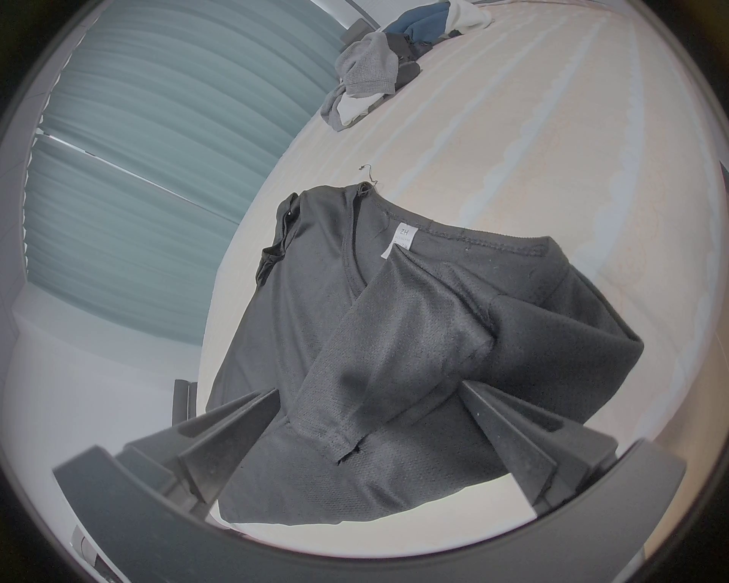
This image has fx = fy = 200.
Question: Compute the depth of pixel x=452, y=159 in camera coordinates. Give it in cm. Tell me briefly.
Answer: In this image, the depth of pixel x=452, y=159 is roughly 13.8 centimeters.

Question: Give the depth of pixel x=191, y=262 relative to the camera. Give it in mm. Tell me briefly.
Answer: Looking through the camera, pixel x=191, y=262 is about 1374 millimeters away.

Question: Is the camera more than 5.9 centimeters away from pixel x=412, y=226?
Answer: Yes.

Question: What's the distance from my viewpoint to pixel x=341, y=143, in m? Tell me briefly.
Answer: Seen from the camera, pixel x=341, y=143 lies at a depth of 0.316 meters.

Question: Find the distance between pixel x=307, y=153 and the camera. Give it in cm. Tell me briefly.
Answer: The range from the camera to pixel x=307, y=153 is 48.3 centimeters.

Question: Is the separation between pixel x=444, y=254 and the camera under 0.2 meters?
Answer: Yes.

